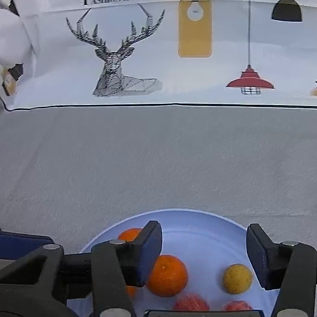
Input: Compared with the surface at column 243, row 141, is the plate at column 204, row 224 closer to the camera?
Output: yes
Input: Checking: how far is the surface at column 243, row 141 from the plate at column 204, row 224 in centimetres? Roughly is fine. Just the number.
Output: 15
Input: If you measured from the camera, would the surface at column 186, row 223 or the surface at column 22, row 23 be closer?
Output: surface at column 186, row 223
Input: What is the true 3D distance from the surface at column 208, row 78 to the surface at column 14, row 186 in centimetres? Roughly is fine. Just the number.
Output: 36
Input: Which of the surface at column 208, row 78 and the surface at column 43, row 161 is at the front, depth-wise?
Output: surface at column 43, row 161
Input: Which one's further back, the surface at column 14, row 186 or the surface at column 258, row 212?
Output: surface at column 14, row 186
Input: How far is the surface at column 258, row 212 located from the surface at column 43, row 161 in centimetres? Roughly is fine. Just the number.
Output: 29
